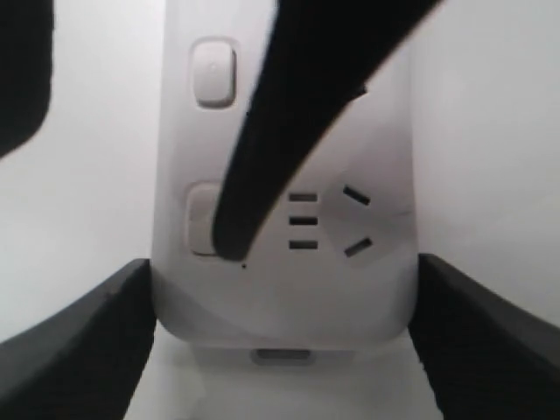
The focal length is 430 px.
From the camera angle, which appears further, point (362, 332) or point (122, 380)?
point (362, 332)

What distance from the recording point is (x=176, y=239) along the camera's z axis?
0.11 meters

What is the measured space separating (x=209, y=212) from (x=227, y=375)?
0.05m

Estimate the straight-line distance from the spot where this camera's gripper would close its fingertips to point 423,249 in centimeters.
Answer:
5.0

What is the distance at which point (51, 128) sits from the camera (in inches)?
5.83

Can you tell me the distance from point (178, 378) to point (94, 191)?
6.6 cm

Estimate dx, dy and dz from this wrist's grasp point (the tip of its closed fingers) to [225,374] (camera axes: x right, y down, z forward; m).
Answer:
(-0.018, 0.024, 0.013)

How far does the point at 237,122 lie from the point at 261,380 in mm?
78

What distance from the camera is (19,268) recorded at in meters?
0.14

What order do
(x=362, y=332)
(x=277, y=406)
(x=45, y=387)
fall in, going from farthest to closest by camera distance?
(x=277, y=406), (x=362, y=332), (x=45, y=387)

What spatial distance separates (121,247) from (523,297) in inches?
5.04

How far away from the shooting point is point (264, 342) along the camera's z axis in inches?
4.19

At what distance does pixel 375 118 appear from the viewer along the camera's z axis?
11.7 centimetres

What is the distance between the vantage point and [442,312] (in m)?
0.09

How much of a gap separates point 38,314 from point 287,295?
8.4 centimetres

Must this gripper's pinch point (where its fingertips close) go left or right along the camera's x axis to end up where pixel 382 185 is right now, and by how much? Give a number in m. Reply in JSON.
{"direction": "right", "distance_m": 0.026}

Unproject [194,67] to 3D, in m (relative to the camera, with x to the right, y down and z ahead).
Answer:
(-0.023, -0.034, 0.121)

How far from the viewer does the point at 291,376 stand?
0.433 feet

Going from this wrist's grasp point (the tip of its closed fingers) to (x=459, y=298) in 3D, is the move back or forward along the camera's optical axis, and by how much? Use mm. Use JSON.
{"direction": "back", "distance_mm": 28}

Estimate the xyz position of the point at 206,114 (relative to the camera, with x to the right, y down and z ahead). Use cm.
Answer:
(-2.0, -2.1, 11.9)

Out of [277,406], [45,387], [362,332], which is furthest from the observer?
[277,406]

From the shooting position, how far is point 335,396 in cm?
13.1

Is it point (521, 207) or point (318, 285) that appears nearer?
point (318, 285)

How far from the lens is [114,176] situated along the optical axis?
145mm

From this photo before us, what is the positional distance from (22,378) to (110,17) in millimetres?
130

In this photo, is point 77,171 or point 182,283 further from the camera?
point 77,171

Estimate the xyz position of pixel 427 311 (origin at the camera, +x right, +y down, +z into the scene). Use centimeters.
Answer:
(3.2, 2.6, 9.2)
